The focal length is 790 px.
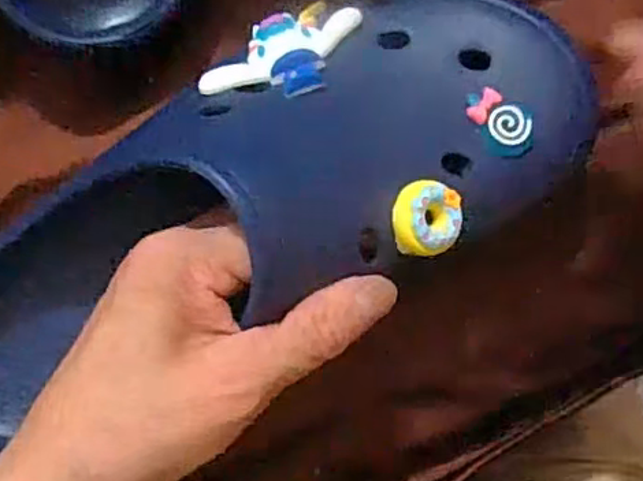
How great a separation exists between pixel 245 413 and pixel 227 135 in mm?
91

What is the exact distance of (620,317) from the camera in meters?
0.322

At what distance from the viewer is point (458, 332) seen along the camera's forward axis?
31.4 cm

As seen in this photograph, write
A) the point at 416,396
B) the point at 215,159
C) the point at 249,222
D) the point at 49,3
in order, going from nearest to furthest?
the point at 249,222 → the point at 215,159 → the point at 49,3 → the point at 416,396

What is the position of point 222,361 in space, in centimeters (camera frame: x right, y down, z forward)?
(-2.8, 3.4, 22.1)

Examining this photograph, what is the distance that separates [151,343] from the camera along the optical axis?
0.726 ft

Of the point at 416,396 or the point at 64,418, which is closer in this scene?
the point at 64,418

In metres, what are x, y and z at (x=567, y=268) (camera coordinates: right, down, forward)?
(0.099, 0.011, 0.317)

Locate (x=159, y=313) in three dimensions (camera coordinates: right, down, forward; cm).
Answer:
(-4.6, 2.1, 22.2)

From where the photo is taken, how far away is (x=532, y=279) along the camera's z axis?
316 millimetres

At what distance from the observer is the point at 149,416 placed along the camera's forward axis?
0.217 metres

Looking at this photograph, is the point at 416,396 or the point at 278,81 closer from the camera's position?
the point at 278,81

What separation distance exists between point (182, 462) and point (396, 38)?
0.511ft

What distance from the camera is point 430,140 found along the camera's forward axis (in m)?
0.275

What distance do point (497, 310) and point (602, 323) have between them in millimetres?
46

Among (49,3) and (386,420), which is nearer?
(49,3)

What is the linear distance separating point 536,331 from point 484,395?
0.111 feet

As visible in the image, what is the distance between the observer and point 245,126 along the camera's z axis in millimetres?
261

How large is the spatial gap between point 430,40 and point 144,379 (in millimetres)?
148

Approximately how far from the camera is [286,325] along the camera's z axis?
0.758ft

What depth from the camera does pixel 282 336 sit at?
228 millimetres

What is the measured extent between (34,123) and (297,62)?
0.131 m

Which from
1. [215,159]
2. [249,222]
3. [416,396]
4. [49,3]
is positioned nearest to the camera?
[249,222]
